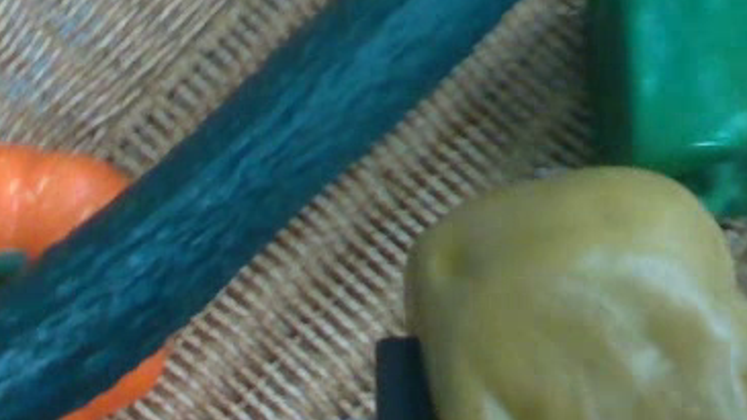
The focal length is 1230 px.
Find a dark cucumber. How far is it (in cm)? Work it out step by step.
Pixel: (146, 265)
Edges: (127, 193), (214, 296)
Apparent size = sqrt((214 - 127)**2 + (296 - 193)**2) = 135 px
Actual size ~ 3.3 cm
Distance = focal length * actual size / apparent size = 1230 * 3.3 / 135 = 30.1 cm
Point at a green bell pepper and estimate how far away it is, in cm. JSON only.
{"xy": [719, 25], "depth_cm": 32.6}
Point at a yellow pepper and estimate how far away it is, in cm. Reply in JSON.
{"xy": [604, 371], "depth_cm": 14.8}
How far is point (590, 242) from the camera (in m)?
0.156
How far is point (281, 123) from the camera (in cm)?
31.7
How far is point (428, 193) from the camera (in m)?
0.379
